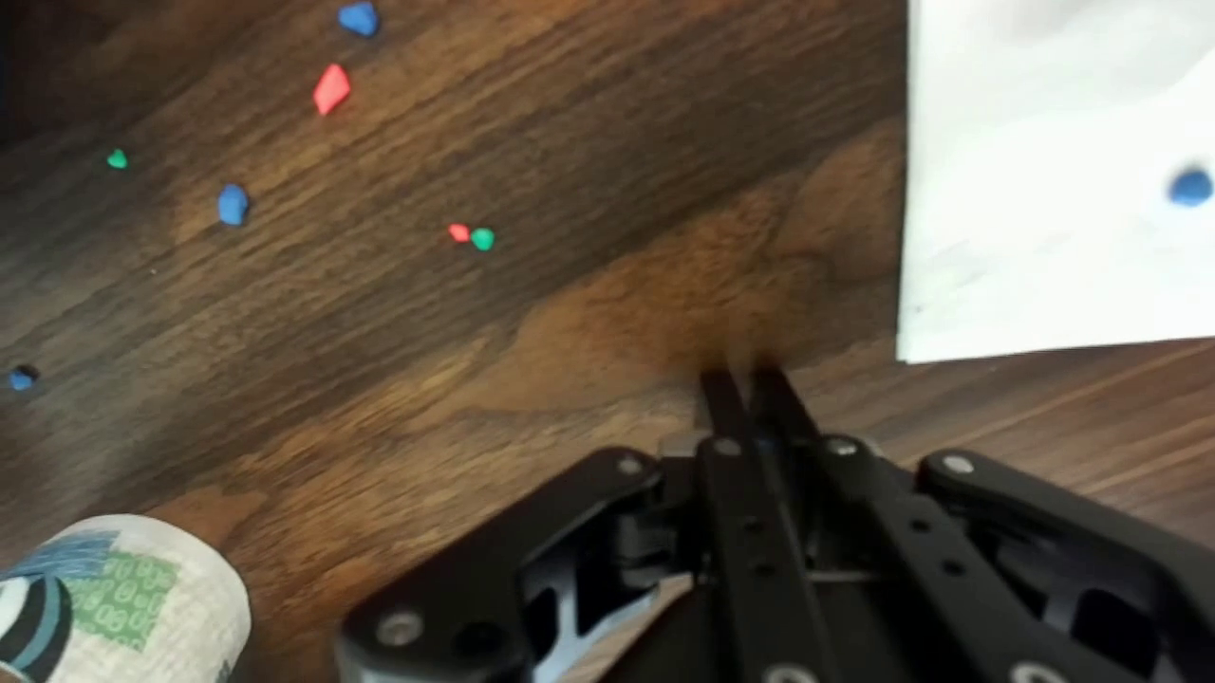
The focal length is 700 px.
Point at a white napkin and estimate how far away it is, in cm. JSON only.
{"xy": [1056, 257], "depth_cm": 15.4}
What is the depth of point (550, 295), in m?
0.164
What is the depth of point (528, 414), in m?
0.178
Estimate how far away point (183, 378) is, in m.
0.177
